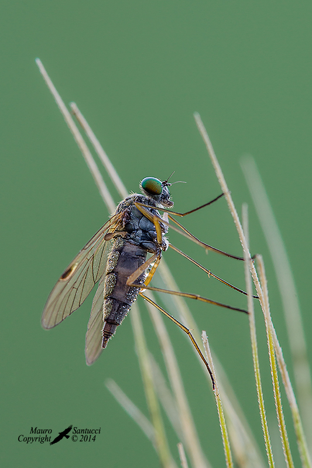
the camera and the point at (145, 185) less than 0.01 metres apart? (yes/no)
no
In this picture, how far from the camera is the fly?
Maybe 0.03 metres.
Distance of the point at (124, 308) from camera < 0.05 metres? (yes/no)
yes
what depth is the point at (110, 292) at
It's roughly 0.03 metres from the lens.
